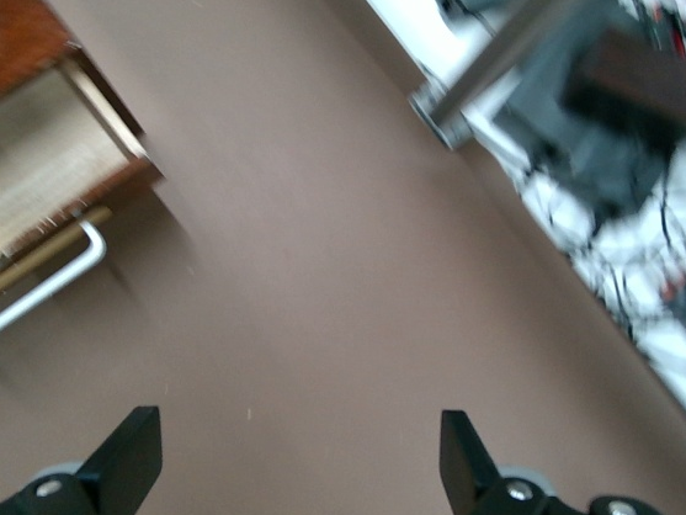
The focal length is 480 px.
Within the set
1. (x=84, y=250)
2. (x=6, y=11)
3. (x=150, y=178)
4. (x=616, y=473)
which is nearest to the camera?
(x=6, y=11)

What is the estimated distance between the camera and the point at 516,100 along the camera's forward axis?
0.547m

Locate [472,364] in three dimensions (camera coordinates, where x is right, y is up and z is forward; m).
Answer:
(0.167, -0.138, 0.623)

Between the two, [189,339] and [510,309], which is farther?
[510,309]

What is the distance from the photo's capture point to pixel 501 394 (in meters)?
0.624

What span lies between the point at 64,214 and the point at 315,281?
0.967ft

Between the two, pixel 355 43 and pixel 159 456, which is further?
pixel 355 43

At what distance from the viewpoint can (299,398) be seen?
58.7cm

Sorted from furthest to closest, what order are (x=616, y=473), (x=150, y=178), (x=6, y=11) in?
(x=616, y=473), (x=150, y=178), (x=6, y=11)

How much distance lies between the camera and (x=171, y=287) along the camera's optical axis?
1.899ft

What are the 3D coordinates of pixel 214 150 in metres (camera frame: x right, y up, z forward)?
(-0.164, 0.136, 0.604)

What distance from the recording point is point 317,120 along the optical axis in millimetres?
627

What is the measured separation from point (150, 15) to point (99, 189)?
326 mm

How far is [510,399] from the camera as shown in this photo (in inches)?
24.61

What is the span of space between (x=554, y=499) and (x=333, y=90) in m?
0.597

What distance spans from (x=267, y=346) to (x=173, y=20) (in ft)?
1.451

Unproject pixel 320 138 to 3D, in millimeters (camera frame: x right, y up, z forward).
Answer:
(-30, 157, 625)

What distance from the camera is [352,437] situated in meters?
0.592

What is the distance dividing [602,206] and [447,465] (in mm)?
540

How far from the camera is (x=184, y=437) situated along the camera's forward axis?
564mm

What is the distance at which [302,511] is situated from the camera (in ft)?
1.883

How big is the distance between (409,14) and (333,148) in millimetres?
186

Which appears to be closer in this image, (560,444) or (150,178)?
(150,178)
